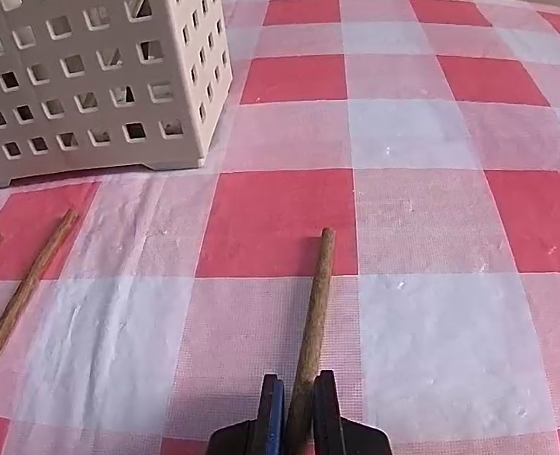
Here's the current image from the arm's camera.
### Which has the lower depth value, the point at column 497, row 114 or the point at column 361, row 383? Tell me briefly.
the point at column 361, row 383

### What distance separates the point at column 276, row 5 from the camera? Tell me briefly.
352 mm.

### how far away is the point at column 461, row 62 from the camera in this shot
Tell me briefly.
It's 263 mm away.

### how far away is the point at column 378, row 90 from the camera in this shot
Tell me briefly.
I'd estimate 242 mm.

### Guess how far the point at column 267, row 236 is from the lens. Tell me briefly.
Maybe 174 mm.

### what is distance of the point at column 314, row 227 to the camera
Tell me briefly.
The point at column 314, row 227 sits about 175 mm away.

